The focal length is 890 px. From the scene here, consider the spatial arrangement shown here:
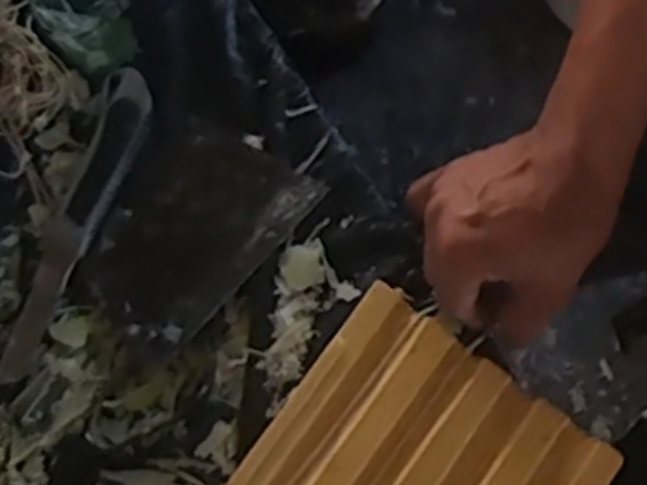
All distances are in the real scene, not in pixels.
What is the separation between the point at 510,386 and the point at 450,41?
1046mm

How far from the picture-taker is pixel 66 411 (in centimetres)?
52.3

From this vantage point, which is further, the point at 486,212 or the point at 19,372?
the point at 19,372

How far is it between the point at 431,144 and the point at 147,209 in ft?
3.021

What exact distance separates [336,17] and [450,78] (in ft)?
1.279

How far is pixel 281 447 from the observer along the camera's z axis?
0.497 meters

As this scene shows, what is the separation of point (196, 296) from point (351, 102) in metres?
0.948

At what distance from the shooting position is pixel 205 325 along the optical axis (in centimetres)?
53.2

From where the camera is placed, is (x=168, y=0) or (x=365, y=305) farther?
(x=168, y=0)

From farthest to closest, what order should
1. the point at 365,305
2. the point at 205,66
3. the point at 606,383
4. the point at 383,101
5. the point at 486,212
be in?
the point at 383,101 → the point at 606,383 → the point at 205,66 → the point at 365,305 → the point at 486,212

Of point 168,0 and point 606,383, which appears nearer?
point 168,0

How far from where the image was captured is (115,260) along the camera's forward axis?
0.544m

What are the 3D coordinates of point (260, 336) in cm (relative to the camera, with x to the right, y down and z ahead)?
(-3.8, 5.6, 53.0)

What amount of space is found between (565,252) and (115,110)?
28.5 centimetres

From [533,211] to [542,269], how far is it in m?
0.031

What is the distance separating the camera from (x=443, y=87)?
4.731ft

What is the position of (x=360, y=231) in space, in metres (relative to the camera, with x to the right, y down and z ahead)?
(0.023, -0.007, 0.547)

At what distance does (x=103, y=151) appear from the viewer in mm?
551

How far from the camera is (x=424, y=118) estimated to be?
1.433 meters

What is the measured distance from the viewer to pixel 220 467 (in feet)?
1.688

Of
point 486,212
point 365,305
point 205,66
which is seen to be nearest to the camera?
point 486,212

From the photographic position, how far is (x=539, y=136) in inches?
18.87

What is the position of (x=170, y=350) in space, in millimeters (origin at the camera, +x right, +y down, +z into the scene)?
(-91, 64, 527)
